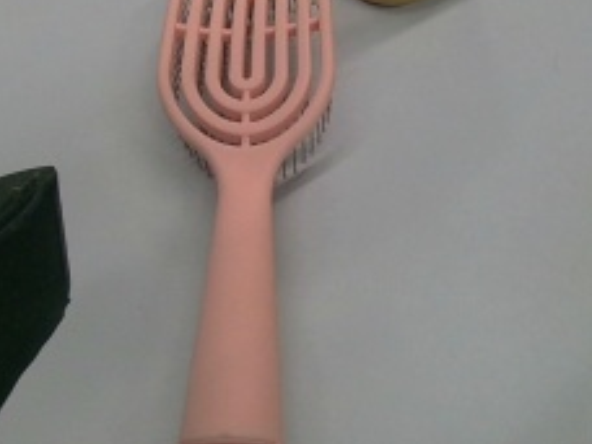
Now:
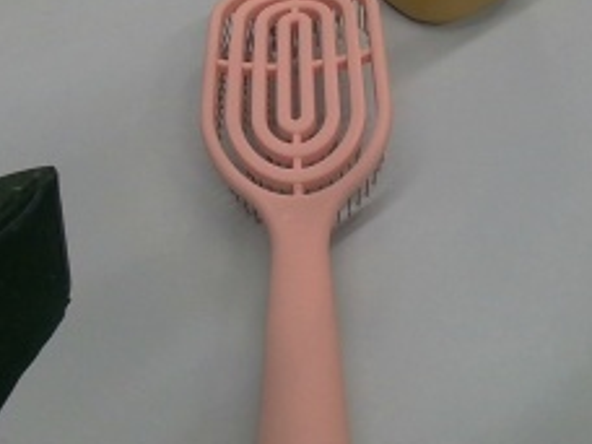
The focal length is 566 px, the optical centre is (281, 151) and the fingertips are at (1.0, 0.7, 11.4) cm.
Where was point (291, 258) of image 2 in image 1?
[235, 206]
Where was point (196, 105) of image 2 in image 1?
[155, 68]
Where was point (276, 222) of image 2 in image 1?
[223, 171]
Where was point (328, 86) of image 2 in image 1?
[278, 50]
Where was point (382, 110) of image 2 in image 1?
[326, 71]
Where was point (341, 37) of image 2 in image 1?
[293, 8]
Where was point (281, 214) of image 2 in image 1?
[229, 163]
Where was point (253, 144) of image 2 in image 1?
[206, 100]
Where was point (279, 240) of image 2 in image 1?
[225, 188]
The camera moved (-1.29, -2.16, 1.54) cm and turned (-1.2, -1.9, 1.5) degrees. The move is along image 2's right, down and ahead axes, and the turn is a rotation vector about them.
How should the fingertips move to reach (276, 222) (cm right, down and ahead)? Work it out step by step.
Same point in image 1: (223, 171)
Lens distortion: small
Without the rotation = (223, 171) rotated by (1.2, 1.9, -1.5) degrees = (242, 160)
Parallax in y = 160 - 222 = -62 px
Pixels from centre = 160 - 151 = 9 px
Depth = (focal length * move down - pixels from centre * move ahead) / parallax = (566 * (-2.16) - 9 * 1.54) / (-62) = (-1222.56 - 13.86) / (-62) = -1236.42 / (-62) = 19.9 cm
Right of the camera = (x - centre x) * depth / focal length = (276 - 281) * 19.9 / 566 = -0.2 cm
Down from the camera = (y - centre y) * depth / focal length = (222 - 151) * 19.9 / 566 = 2.5 cm
From the fingertips = (right, down, depth) - fingertips = (-0.2, 2.5, 19.9) - (1.0, 0.7, 11.4) = (-1.2, 1.8, 8.5) cm
Between the fingers? no
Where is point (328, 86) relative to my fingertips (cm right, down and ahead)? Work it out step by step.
Same point in image 1: (278, 50)
Lens distortion: small
Without the rotation = (278, 50) rotated by (1.2, 1.9, -1.5) degrees = (294, 38)
Parallax in y = 38 - 86 = -48 px
Pixels from centre = 38 - 151 = -113 px
Depth = (focal length * move down - pixels from centre * move ahead) / parallax = (566 * (-2.16) - (-113) * 1.54) / (-48) = (-1222.56 - (-174.02)) / (-48) = -1048.54 / (-48) = 21.8 cm
Right of the camera = (x - centre x) * depth / focal length = (328 - 281) * 21.8 / 566 = 1.8 cm
Down from the camera = (y - centre y) * depth / focal length = (86 - 151) * 21.8 / 566 = -2.5 cm
From the fingertips = (right, down, depth) - fingertips = (1.8, -2.5, 21.8) - (1.0, 0.7, 11.4) = (0.8, -3.2, 10.4) cm
Between the fingers? no
